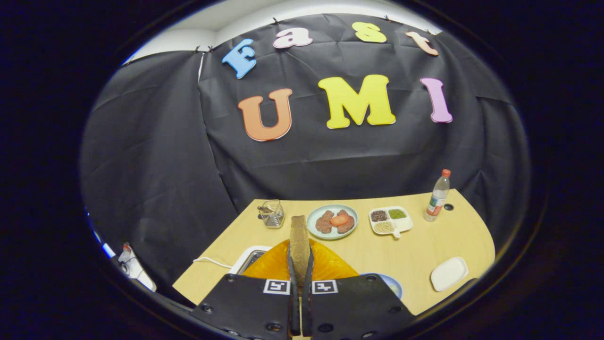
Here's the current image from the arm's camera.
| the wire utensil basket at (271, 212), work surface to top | 11 centimeters |
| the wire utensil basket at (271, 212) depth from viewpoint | 55 centimeters |
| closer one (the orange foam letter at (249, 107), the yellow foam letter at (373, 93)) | the yellow foam letter |
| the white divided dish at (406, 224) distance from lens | 44 centimeters |
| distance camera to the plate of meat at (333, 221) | 54 centimeters |
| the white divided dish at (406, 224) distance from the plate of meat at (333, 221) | 28 centimeters |
